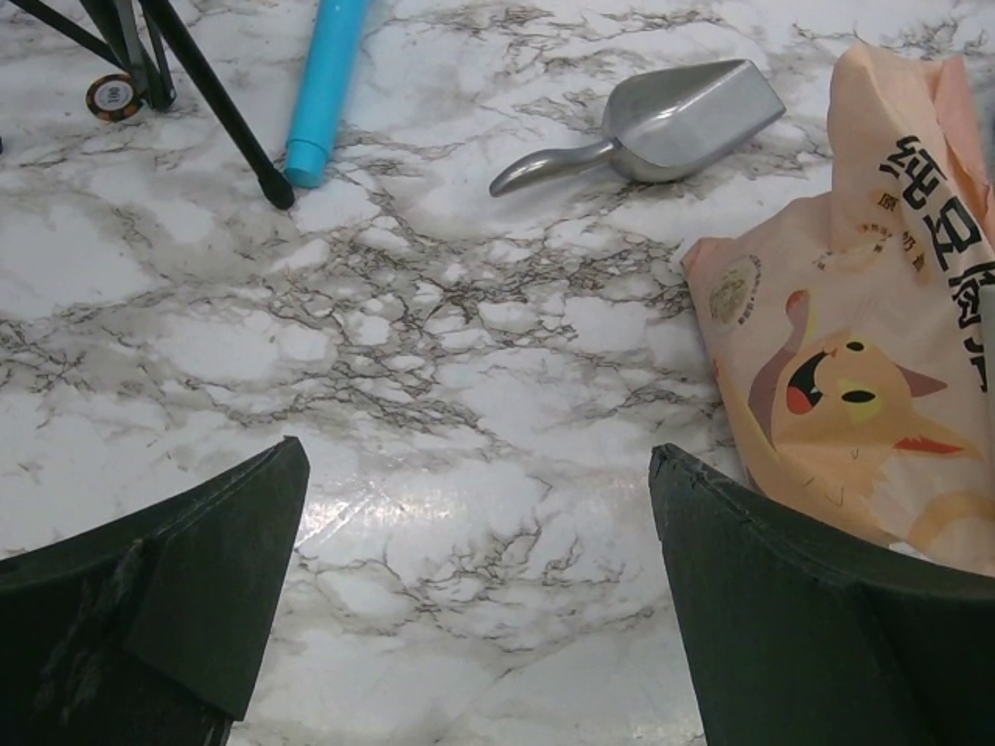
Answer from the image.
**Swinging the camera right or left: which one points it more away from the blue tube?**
right

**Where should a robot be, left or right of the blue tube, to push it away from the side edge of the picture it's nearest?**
left

